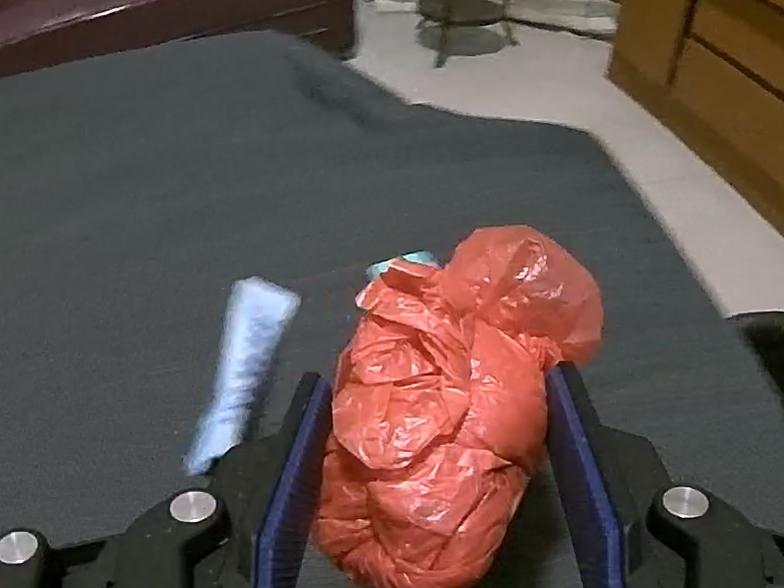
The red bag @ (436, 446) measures 4.2 cm across.
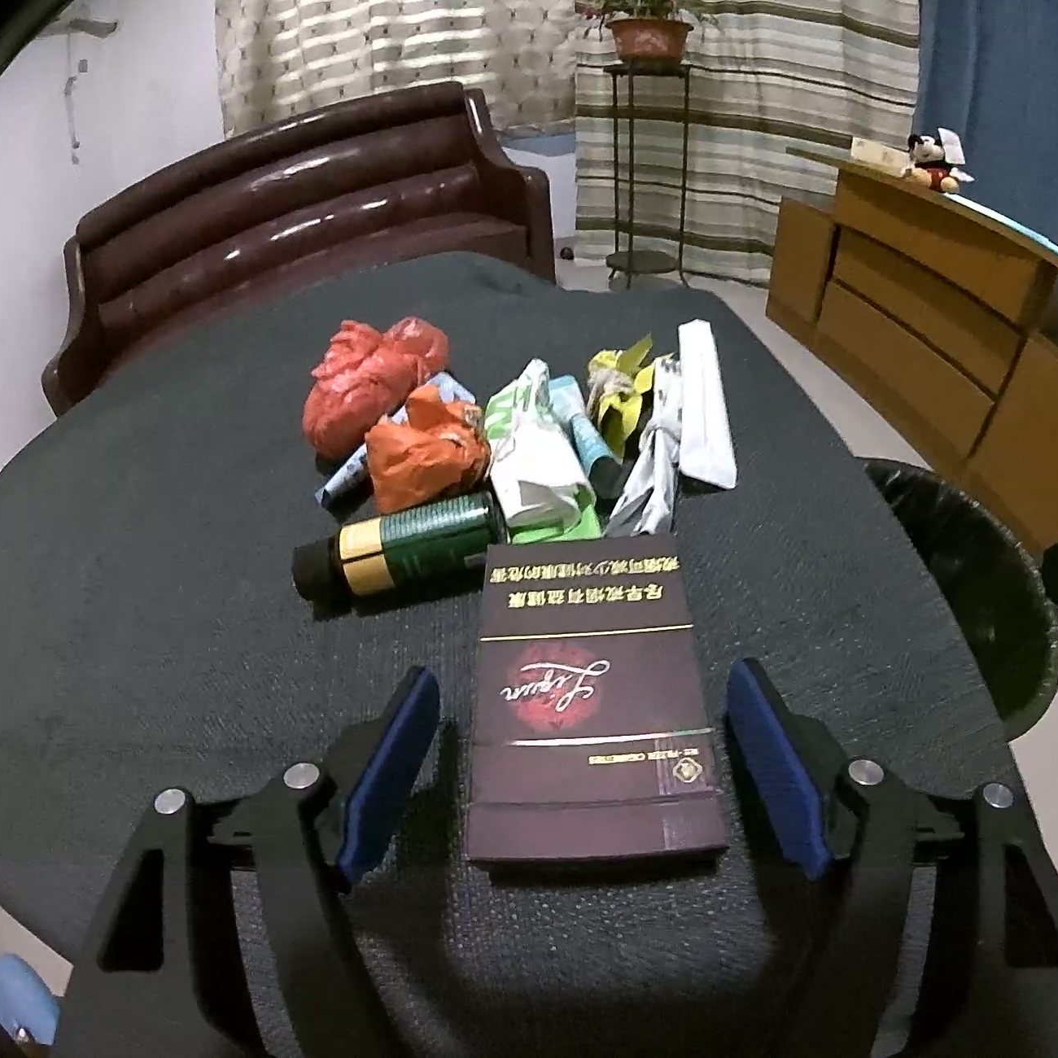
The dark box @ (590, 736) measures 4.4 cm across.
